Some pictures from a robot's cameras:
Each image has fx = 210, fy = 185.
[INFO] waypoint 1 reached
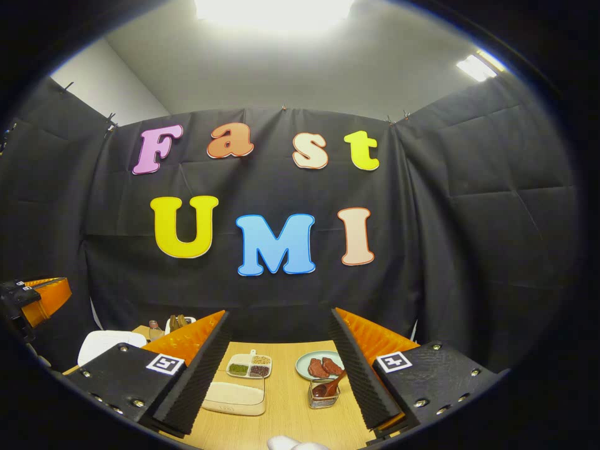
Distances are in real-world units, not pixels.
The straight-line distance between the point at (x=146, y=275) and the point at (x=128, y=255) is 14.7cm.
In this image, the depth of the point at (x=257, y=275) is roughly 83.0cm.
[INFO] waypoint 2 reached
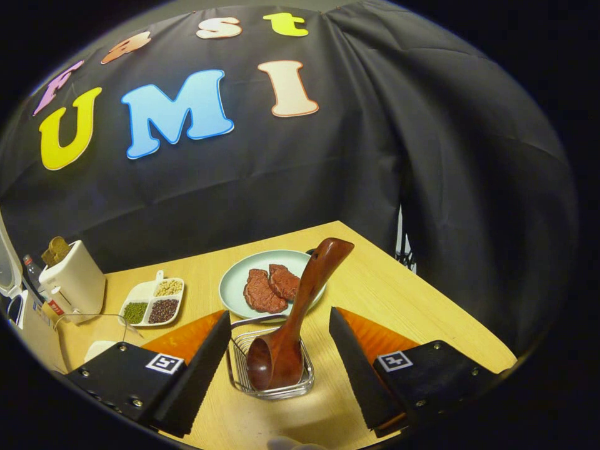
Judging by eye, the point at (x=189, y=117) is 44.8cm from the camera.
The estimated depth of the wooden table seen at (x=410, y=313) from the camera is 25.7cm.
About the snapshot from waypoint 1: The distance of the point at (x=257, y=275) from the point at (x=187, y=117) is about 105.7cm.
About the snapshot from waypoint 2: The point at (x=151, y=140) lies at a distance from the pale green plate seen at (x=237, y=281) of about 51.2cm.
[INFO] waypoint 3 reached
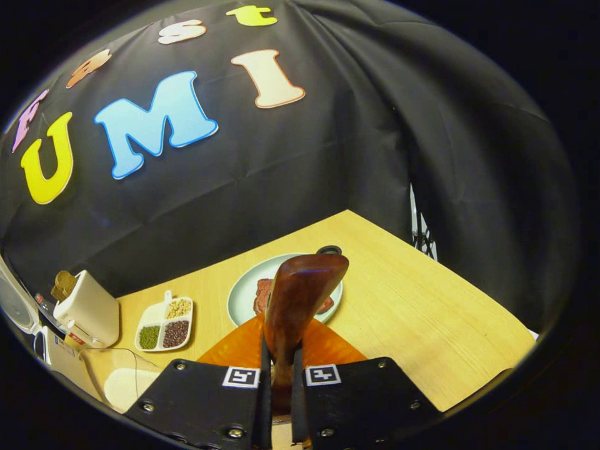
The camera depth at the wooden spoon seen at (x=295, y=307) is 7.7cm.
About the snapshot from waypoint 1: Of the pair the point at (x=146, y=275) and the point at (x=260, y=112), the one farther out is the point at (x=260, y=112).
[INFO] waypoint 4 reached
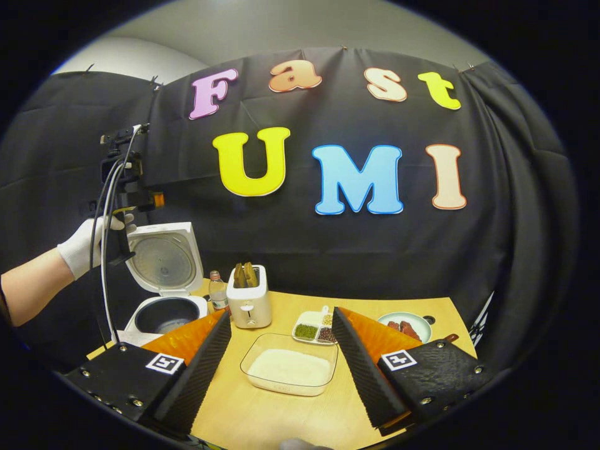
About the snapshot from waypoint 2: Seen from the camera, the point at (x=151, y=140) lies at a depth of 42.0cm.
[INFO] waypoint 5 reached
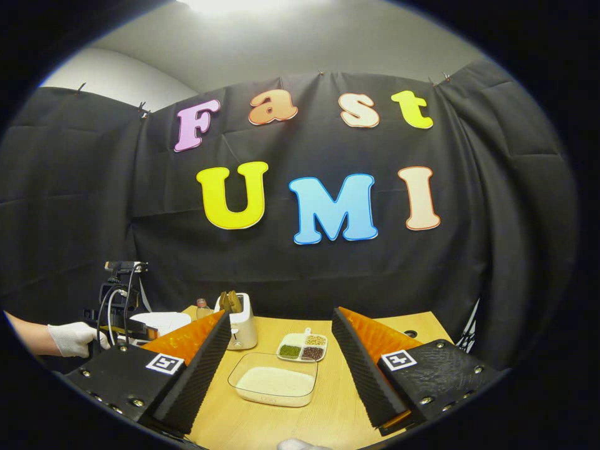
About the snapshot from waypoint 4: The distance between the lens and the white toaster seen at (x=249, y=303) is 50.8cm.
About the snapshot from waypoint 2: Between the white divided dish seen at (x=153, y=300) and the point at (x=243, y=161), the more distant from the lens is the point at (x=243, y=161).
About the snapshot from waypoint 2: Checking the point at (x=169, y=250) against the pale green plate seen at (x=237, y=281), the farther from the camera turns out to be the point at (x=169, y=250).
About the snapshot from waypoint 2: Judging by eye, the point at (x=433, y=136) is 49.3cm from the camera.
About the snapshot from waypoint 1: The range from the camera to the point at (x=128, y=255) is 69.5cm.
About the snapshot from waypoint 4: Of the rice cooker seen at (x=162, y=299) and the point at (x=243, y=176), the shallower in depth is the rice cooker seen at (x=162, y=299).
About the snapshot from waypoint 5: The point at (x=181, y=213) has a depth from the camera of 83.1cm.
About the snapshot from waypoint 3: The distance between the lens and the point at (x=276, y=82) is 45.6cm.
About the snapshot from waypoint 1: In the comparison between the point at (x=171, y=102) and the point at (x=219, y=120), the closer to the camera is the point at (x=219, y=120).
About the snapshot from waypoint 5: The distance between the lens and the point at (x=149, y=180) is 80.8cm.
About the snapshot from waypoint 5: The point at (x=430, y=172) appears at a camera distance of 72.8cm.
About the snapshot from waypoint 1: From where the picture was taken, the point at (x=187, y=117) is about 87.2cm away.
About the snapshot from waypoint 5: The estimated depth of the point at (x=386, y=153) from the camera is 76.2cm.
